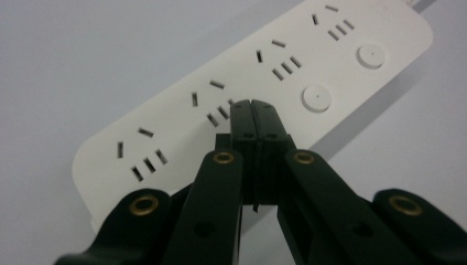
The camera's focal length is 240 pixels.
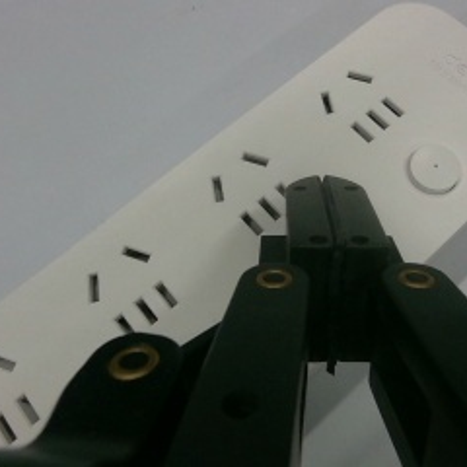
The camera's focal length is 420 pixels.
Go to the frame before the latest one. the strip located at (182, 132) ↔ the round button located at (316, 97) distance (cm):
6.9
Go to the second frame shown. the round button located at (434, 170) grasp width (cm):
1.4
